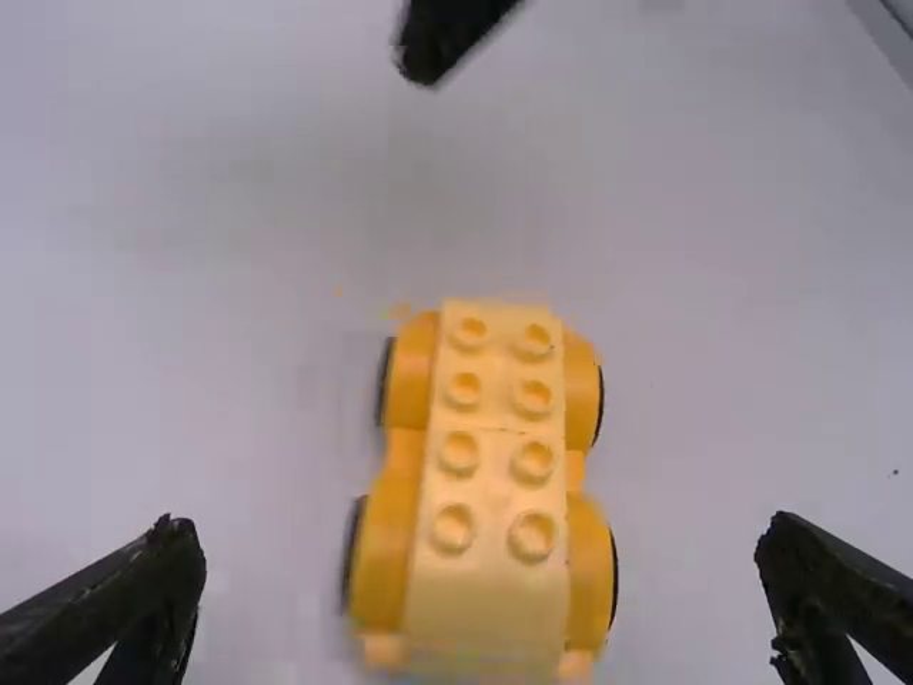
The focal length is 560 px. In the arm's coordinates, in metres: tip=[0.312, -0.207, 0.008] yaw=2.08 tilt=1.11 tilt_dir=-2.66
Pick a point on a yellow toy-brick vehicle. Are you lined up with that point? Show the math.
Yellow toy-brick vehicle: at (495, 487)
Spot straight below the gripper: (467, 570)
Error right in the image ≈ 0.006 m
Error up in the image ≈ 0.017 m
Image right, in the arm's axes = (cos(yaw), sin(yaw)) = (cos(2.08), sin(2.08)) = (-0.487, 0.873)
Image up, in the arm's axes = (-sin(yaw), cos(yaw)) = (-0.873, -0.487)
Move = error right * image right + error up * image up = 0.006 * (-0.487, 0.873) + 0.017 * (-0.873, -0.487) = (-0.018, -0.003) m
Target = tip + move = (0.312, -0.207) + (-0.018, -0.003) = (0.294, -0.210) m
Length of the move = sqrt((-0.018)^2 + (-0.003)^2) = 0.018 m
Lined up (within 0.02 m)? 0.018 < 0.02, so yes
